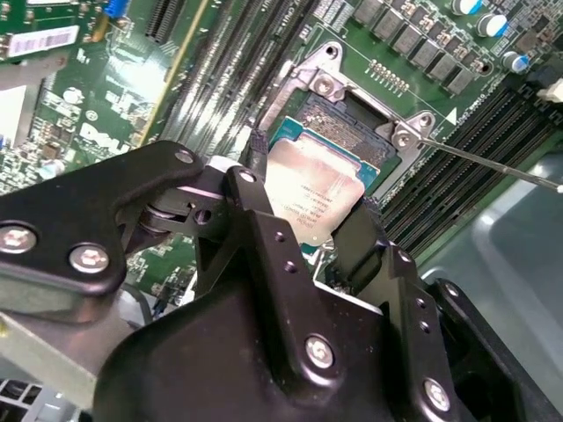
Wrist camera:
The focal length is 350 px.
Depth reading at the point at column 177, row 194? Round it. Answer in a sentence.
Answer: The distance between the lens and the point at column 177, row 194 is 10 centimetres.
Tell which is farther away: the point at column 145, row 268 or the point at column 309, row 295. Answer in a sentence.
Answer: In this photo, of the point at column 145, row 268 and the point at column 309, row 295, the more distant one is the point at column 145, row 268.
Using depth, how far is the point at column 40, row 156 from the point at column 145, row 268? Round it. Answer in a sentence.
Answer: A string stretched from the point at column 40, row 156 to the point at column 145, row 268 would measure 9 centimetres.
Is the point at column 40, row 156 nearer to the camera than the point at column 154, row 176, or the other way round? Answer in a sentence.
Answer: Comparing how far the point at column 154, row 176 and the point at column 40, row 156 are from the camera, the nearer is the point at column 154, row 176.
Estimate depth: the point at column 117, row 214. Round it. Answer in a sentence.
Answer: From the lens, the point at column 117, row 214 is about 8 centimetres away.
Tell me how far into the scene the point at column 65, row 128 sits, measured from the camera. Round it. Answer in a sentence.
Answer: The z-distance from the camera to the point at column 65, row 128 is 18 centimetres.
Please estimate how far the point at column 65, row 128 lies from the point at column 117, row 214. Round it. Answer in a sentence.
Answer: The segment joining the point at column 65, row 128 and the point at column 117, row 214 has a length of 13 centimetres.
The point at column 309, row 295 to the point at column 177, row 194, how far? Round it. Answer in a sentence.
Answer: The direct distance between the point at column 309, row 295 and the point at column 177, row 194 works out to 5 centimetres.
